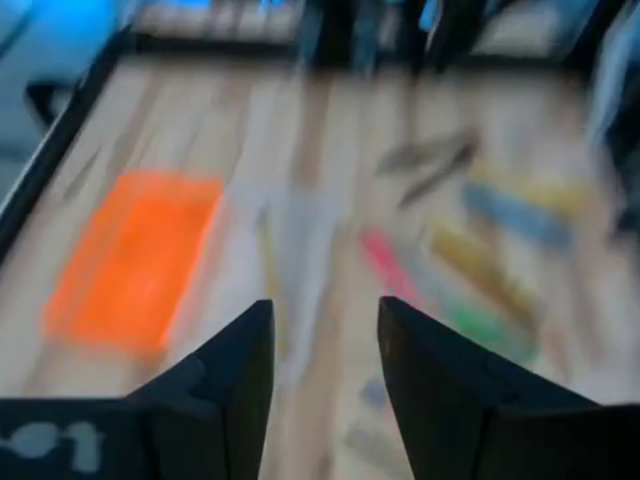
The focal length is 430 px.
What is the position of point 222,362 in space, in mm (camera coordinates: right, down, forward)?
(-16, 20, 70)

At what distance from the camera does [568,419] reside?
0.155 ft

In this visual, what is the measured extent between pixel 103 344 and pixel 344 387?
0.25 meters

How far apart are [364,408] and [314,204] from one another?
24.7cm

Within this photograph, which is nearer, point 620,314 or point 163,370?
point 163,370

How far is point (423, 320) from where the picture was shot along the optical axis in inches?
3.66

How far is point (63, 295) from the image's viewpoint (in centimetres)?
43.0

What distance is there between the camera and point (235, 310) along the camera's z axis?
0.45m

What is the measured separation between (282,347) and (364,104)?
396 mm

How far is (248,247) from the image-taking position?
0.50 meters

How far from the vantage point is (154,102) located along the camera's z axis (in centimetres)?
64.8

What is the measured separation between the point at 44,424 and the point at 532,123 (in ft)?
2.34

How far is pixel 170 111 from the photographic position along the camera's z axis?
637 mm

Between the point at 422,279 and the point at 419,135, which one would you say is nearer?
the point at 422,279

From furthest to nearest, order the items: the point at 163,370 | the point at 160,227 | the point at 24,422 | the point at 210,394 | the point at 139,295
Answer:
1. the point at 160,227
2. the point at 139,295
3. the point at 163,370
4. the point at 210,394
5. the point at 24,422

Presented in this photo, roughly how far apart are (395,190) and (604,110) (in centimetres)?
32.3

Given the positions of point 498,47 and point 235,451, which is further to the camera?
point 498,47

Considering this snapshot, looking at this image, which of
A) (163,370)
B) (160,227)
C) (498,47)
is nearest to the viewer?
(163,370)

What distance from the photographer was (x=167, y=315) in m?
0.44

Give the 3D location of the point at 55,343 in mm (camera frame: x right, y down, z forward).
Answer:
(-274, 107, 426)

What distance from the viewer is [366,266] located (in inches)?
19.39

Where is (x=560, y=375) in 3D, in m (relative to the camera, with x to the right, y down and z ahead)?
(0.232, 0.131, 0.430)

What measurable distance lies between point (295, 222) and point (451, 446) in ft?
1.49
